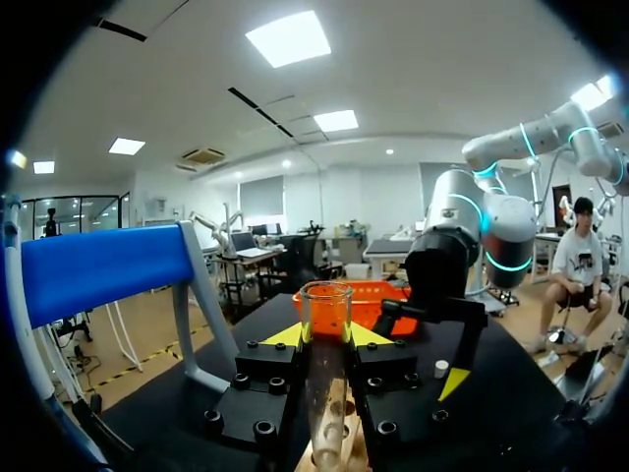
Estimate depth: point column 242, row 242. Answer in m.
2.25 meters
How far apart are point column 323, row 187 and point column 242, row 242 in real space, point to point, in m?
3.45 meters
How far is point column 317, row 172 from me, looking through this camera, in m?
5.23 meters
